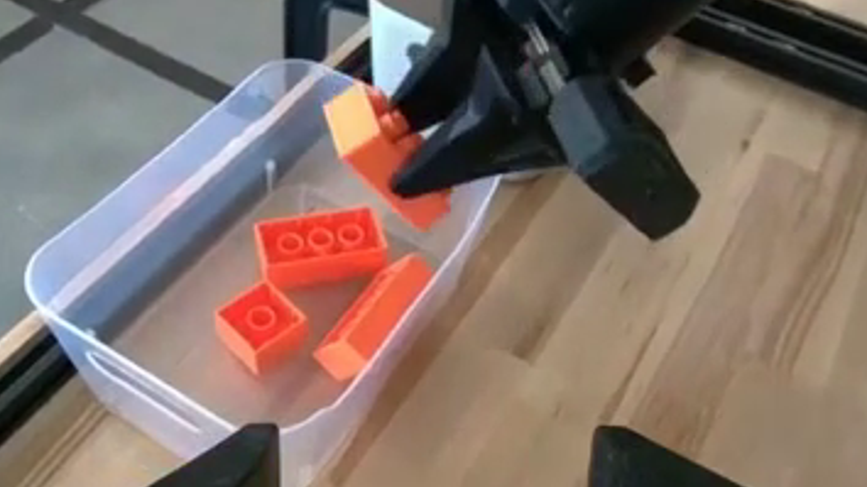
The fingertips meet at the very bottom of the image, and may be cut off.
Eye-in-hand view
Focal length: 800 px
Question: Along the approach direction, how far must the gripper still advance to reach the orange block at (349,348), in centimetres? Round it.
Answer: Around 25 centimetres to go.

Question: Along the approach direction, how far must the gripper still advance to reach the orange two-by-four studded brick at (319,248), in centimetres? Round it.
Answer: Around 30 centimetres to go.

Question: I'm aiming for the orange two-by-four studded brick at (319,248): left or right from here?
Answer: Should be left.

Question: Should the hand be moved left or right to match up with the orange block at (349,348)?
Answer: Left!

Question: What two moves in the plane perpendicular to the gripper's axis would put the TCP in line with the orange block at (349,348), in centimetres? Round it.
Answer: The in-plane displacement from the gripper axis to the orange block at (349,348) amounts to 2 centimetres left and 8 centimetres down.

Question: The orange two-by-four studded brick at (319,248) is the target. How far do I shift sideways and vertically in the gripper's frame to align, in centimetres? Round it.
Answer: It's 4 centimetres left and 5 centimetres down in the gripper's frame.

